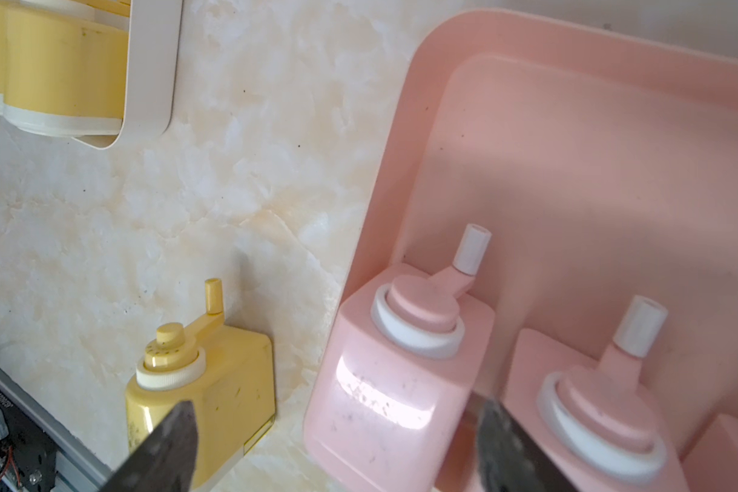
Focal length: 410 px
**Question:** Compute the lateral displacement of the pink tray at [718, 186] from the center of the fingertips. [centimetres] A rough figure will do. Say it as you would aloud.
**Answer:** fourteen centimetres right

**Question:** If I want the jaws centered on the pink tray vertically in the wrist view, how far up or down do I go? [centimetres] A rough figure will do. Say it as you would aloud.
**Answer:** two centimetres up

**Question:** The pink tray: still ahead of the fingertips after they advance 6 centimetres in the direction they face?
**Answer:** yes

